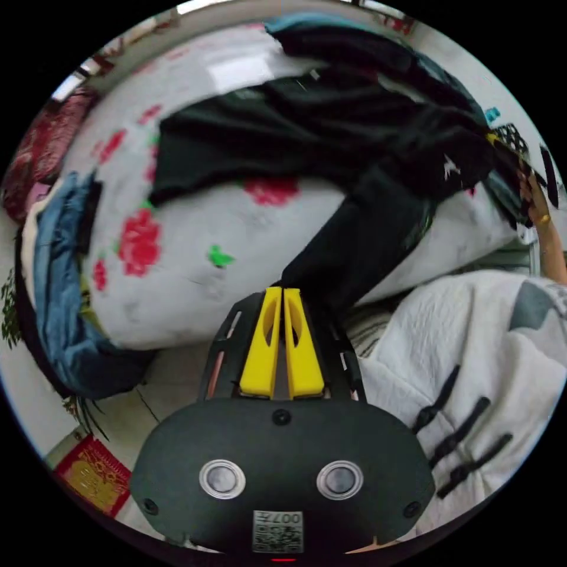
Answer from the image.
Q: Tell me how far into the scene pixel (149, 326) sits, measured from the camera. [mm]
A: 233
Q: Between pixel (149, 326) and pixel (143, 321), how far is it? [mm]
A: 16
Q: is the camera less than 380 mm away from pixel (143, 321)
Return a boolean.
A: true
